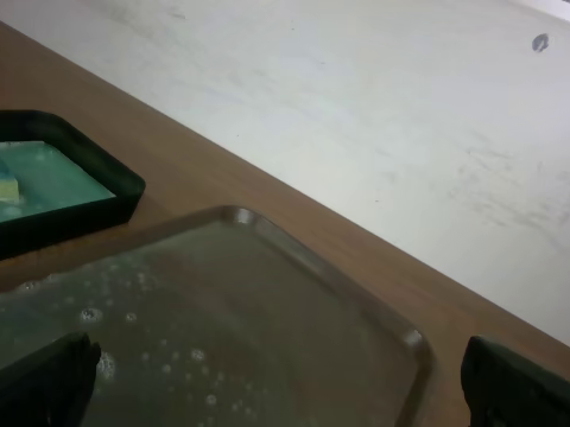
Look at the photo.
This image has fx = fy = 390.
Pixel (253, 272) is how far from the camera? Answer: about 421 mm
Which of pixel (149, 78) and pixel (523, 155) is at the greater distance from the camera? Answer: pixel (149, 78)
Relative to the camera, is pixel (355, 326) farther off than pixel (546, 327)? Answer yes or no. Answer: no
How far is pixel (523, 155) to pixel (456, 272)? Answer: about 196 mm
Taking depth into account, what's the distance between pixel (355, 326) and pixel (38, 71)? Answer: about 684 mm
Pixel (38, 71) — depth? Answer: about 668 mm
